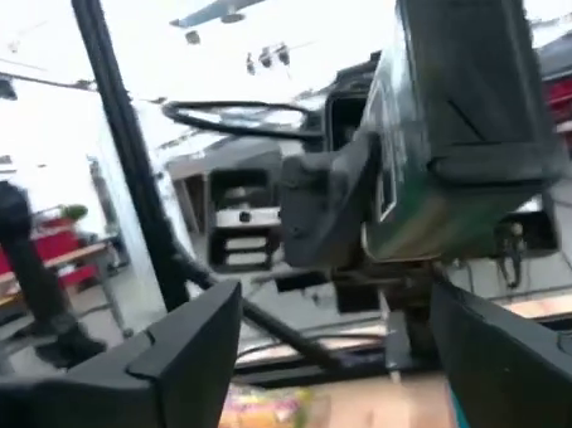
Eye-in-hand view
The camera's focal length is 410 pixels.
What two moves in the plane at right angles to the fingers would put the TCP in line with the chicken ramen packet seen at [262, 422]?
a) right: 0.056 m and down: 0.330 m
b) right: 0.056 m and up: 0.330 m
c) left: 0.056 m and down: 0.330 m
d) left: 0.056 m and up: 0.330 m
Answer: c) left: 0.056 m and down: 0.330 m
What forward advance puts the fingertips level with the chicken ramen packet seen at [262, 422]?
a) 0.433 m
b) 0.276 m
Answer: b) 0.276 m
